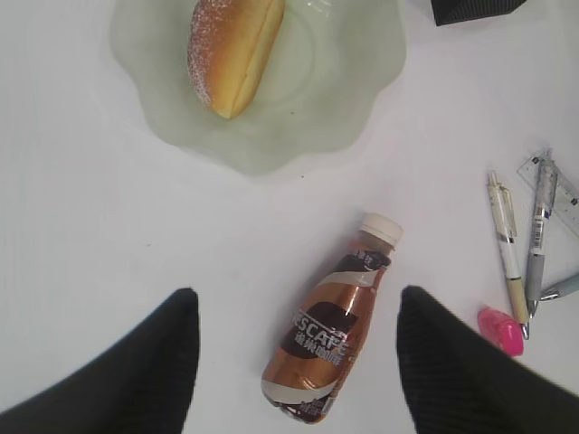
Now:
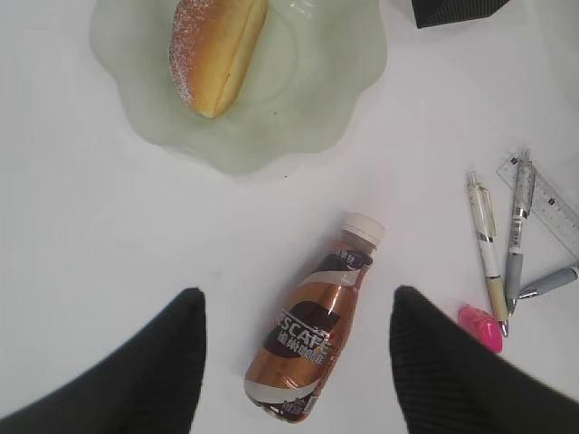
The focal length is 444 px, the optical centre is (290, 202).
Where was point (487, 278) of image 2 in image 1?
[507, 280]
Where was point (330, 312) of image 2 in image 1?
[348, 313]
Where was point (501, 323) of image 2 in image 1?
[522, 325]
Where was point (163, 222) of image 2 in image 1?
[180, 222]
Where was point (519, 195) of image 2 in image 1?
[541, 195]
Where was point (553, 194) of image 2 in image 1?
[575, 194]
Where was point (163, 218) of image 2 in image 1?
[180, 218]
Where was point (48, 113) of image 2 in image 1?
[68, 114]
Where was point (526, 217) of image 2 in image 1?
[547, 217]
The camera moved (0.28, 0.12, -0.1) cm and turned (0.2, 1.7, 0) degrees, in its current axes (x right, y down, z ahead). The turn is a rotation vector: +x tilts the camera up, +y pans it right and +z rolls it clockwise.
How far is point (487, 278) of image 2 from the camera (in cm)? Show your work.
Match in image 1: (507, 280)
Lens distortion: small
Without the rotation = (507, 280) rotated by (-0.2, -1.7, 0) degrees = (491, 281)
Disparity in x = 491 − 487 = 4 px, too small to triangulate
Depth ≈ 39.7 cm
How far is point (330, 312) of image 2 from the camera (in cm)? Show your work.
Match in image 1: (348, 313)
Lens distortion: small
Without the rotation = (348, 313) rotated by (-0.2, -1.7, 0) degrees = (335, 314)
Disparity in x = 335 − 330 = 5 px, too small to triangulate
Depth ≈ 33.5 cm
